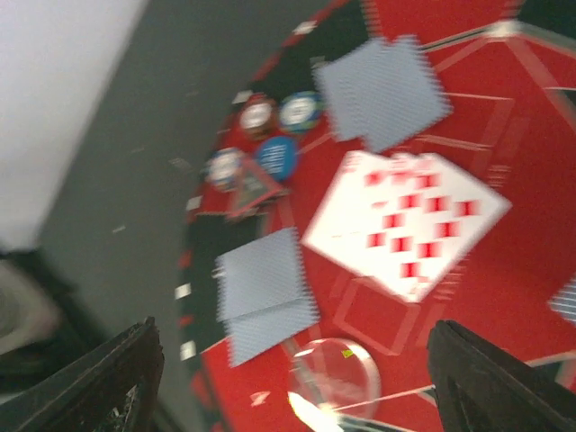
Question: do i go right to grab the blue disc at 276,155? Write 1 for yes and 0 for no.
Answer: 0

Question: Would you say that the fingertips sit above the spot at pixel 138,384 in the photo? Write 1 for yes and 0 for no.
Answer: 1.

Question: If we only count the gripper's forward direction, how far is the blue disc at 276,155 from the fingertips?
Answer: Approx. 24.9 cm.

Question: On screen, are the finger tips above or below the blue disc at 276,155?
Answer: Below.

